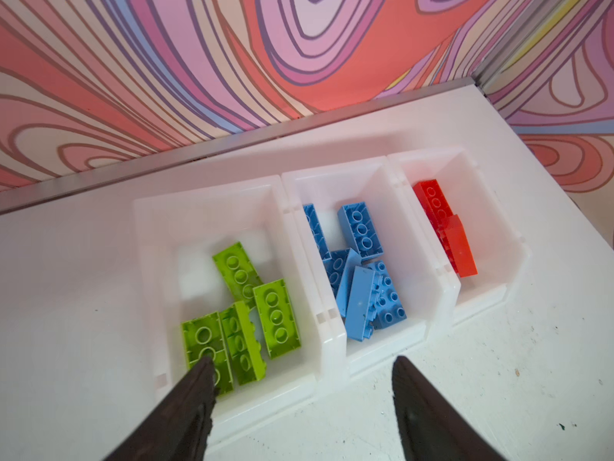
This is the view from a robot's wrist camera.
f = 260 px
ok so the spot at pixel (446, 193) and the spot at pixel (409, 447), which one is further away from the camera in this shot
=> spot at pixel (446, 193)
what depth is the spot at pixel (167, 149) at
Report lengths in centimetres.
=> 32.9
the depth at the spot at pixel (568, 156)? Report lengths in centimetres.
=> 50.8
Next, the distance between the spot at pixel (409, 447) and the spot at pixel (0, 74). Report lengths in centimetres.
=> 34.5
Out of the spot at pixel (530, 281) and the spot at pixel (0, 74), which one is the farther away?
=> spot at pixel (530, 281)
Length of the straight line joining the spot at pixel (568, 156) and the spot at pixel (167, 149)? Report lengths in centimetres.
=> 71.7
